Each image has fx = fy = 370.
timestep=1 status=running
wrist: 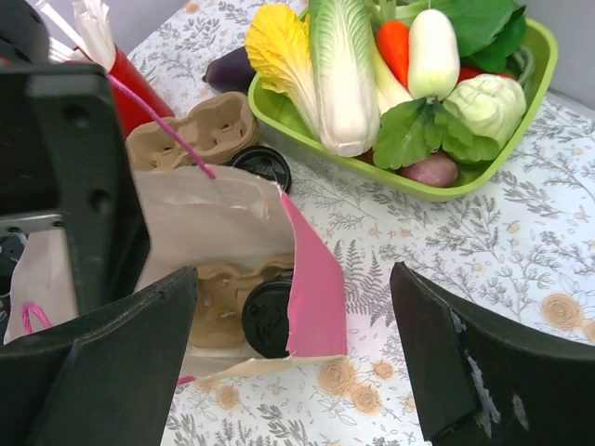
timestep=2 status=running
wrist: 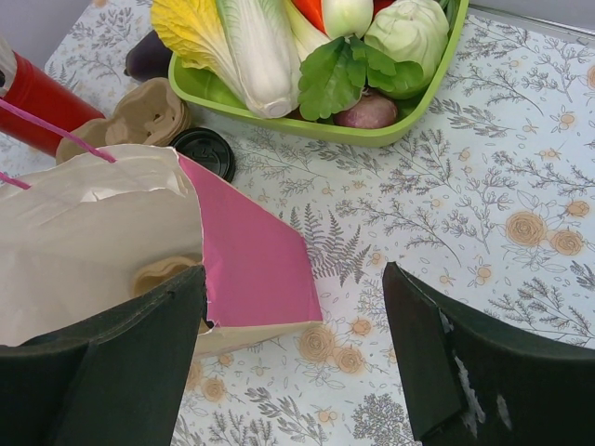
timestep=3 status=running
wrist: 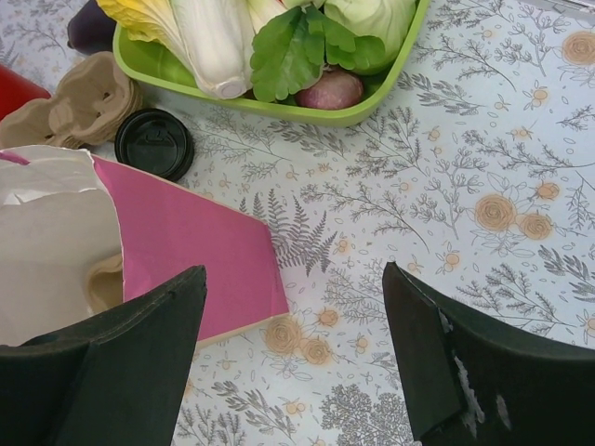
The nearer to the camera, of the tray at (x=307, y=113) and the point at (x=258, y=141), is the tray at (x=307, y=113).
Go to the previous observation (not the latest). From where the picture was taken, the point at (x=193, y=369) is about 46 cm away.
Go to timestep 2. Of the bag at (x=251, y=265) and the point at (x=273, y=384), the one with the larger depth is the point at (x=273, y=384).
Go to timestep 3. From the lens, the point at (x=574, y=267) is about 36 cm away.
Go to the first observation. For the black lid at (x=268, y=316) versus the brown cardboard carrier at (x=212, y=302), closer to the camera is the black lid.
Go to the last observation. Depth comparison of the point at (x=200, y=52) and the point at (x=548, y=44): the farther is the point at (x=548, y=44).
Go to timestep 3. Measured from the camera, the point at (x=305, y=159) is 44 cm away.
